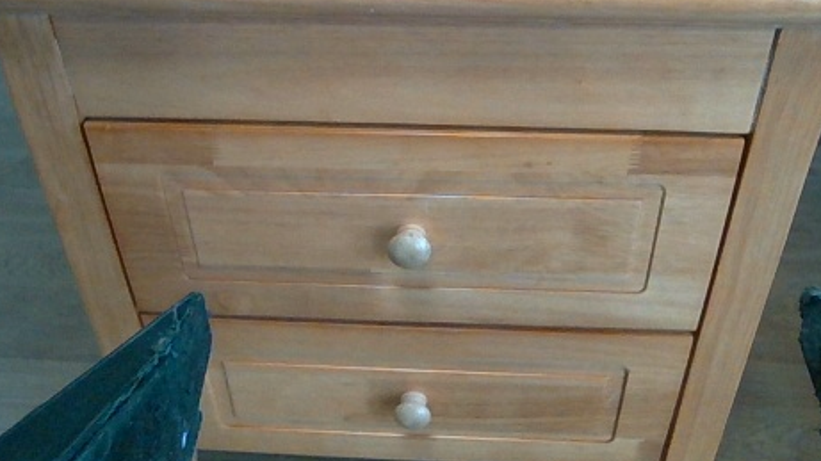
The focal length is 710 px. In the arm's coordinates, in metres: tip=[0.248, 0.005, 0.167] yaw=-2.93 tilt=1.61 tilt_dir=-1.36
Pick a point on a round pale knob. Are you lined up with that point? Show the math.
Round pale knob: at (410, 244)
Going straight down, the gripper lands: below the picture
Error right in the picture: about -0.025 m
Error up in the picture: about 0.258 m
Picture right, in the arm's axes = (cos(yaw), sin(yaw)) = (cos(-2.93), sin(-2.93)) = (-0.978, -0.210)
Picture up, in the arm's axes = (-sin(yaw), cos(yaw)) = (0.210, -0.978)
Move = error right * picture right + error up * picture up = -0.025 * (-0.978, -0.210) + 0.258 * (0.210, -0.978) = (0.079, -0.247) m
New position = tip + move = (0.248, 0.005) + (0.079, -0.247) = (0.327, -0.242) m
Distance to move = sqrt(0.079^2 + (-0.247)^2) = 0.259 m
Lined up (within 0.02 m)? 0.259 >= 0.02, so no
